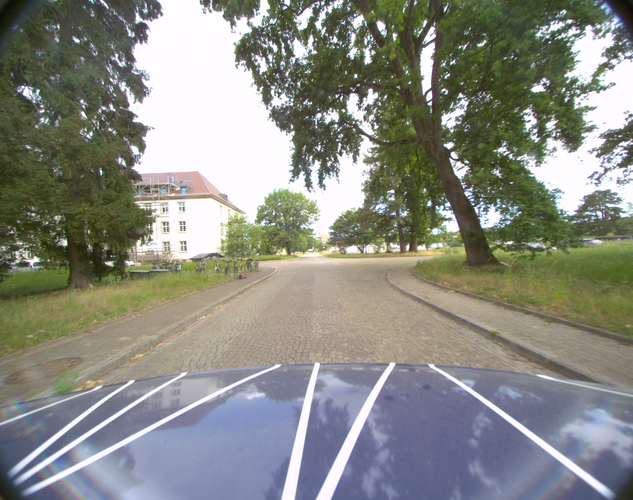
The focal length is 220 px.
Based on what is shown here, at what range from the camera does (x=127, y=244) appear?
9.41m

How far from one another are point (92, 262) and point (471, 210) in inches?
772

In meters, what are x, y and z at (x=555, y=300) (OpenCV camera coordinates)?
(4.87, 0.99, 4.54)

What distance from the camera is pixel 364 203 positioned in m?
34.2

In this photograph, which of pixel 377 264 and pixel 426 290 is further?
pixel 377 264

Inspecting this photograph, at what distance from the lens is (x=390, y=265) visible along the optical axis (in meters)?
20.8

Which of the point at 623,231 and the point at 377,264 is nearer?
the point at 377,264

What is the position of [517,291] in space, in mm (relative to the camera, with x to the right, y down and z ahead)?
(6197, 1199, 6881)

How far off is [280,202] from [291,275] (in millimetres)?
42100

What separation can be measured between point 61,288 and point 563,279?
22292 millimetres

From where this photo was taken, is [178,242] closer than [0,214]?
No

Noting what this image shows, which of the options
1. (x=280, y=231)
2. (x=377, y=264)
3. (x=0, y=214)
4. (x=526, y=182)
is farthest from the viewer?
(x=280, y=231)

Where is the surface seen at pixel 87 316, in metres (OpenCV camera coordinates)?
(-5.88, 1.64, 5.68)

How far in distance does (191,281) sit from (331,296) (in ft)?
23.1

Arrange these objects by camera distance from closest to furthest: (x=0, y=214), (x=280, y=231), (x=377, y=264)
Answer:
1. (x=0, y=214)
2. (x=377, y=264)
3. (x=280, y=231)

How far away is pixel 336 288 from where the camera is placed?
31.0 feet

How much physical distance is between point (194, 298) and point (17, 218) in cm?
508

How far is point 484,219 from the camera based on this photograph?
41.8 feet

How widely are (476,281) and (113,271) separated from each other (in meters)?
16.1

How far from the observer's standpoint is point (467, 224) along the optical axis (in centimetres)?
1178

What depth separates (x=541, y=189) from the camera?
9.02 m

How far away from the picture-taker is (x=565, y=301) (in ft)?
14.6

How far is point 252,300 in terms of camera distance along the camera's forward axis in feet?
25.9
